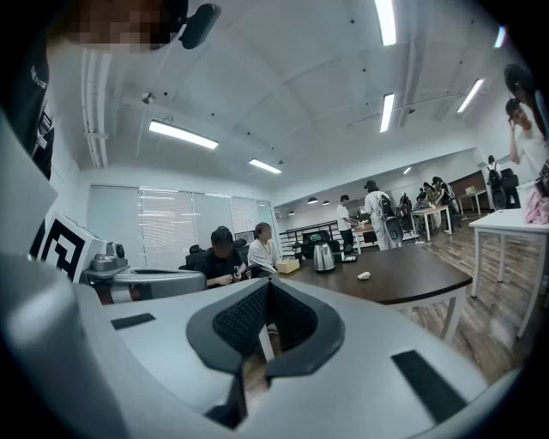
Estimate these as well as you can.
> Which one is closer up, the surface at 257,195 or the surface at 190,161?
the surface at 190,161
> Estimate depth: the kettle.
0.9 m
